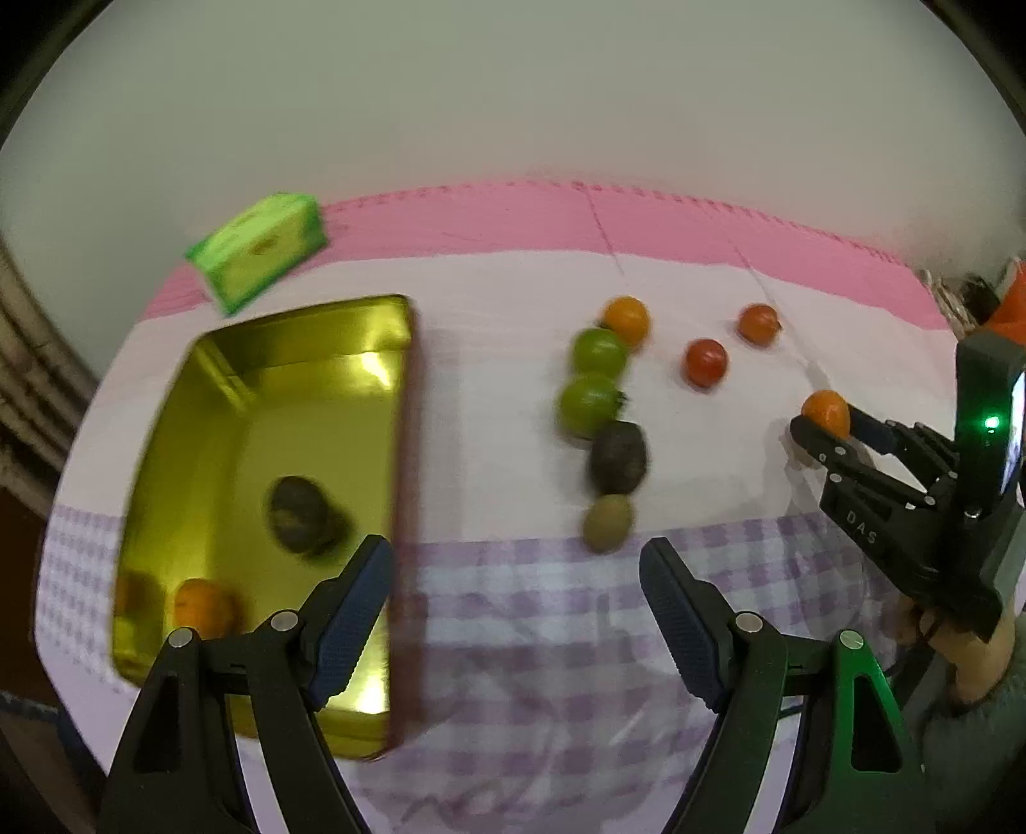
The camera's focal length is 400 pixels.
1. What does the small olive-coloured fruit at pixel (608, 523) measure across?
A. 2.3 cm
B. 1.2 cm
A
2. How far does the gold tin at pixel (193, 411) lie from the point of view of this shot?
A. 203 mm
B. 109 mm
A
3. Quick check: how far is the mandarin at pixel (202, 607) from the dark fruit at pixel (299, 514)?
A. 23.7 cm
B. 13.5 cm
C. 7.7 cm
C
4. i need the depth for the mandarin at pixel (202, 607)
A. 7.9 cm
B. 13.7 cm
B
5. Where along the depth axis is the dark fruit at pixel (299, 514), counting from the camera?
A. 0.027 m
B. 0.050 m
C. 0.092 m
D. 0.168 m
D
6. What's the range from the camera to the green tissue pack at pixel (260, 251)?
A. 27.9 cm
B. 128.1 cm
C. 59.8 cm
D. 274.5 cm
A
